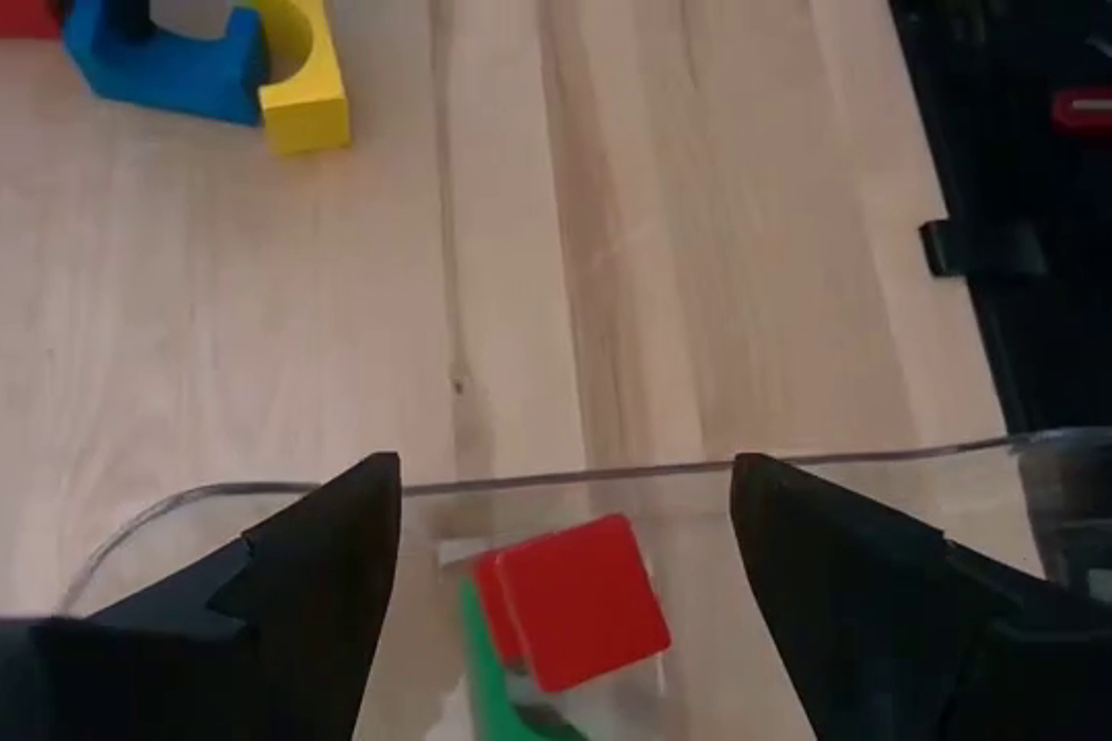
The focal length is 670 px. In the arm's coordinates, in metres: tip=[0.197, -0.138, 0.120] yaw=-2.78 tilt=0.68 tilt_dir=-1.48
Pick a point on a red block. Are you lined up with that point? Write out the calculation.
Red block: pixel (577, 604)
Going straight down, the gripper lands at: (454, 542)
Error right in the picture ≈ 0.021 m
Error up in the picture ≈ -0.019 m
Picture right, in the arm's axes = (cos(yaw), sin(yaw)) = (cos(-2.78), sin(-2.78)) = (-0.935, -0.354)
Picture up, in the arm's axes = (-sin(yaw), cos(yaw)) = (0.354, -0.935)
Move = error right · picture right + error up · picture up = 0.021 · (-0.935, -0.354) + (-0.019) · (0.354, -0.935) = (-0.026, 0.010) m
Target = tip + move = (0.197, -0.138) + (-0.026, 0.010) = (0.171, -0.128) m
Length of the move = √((-0.026)² + 0.010²) = 0.028 m
Lined up (within 0.02 m)? 0.028 ≥ 0.02, so no
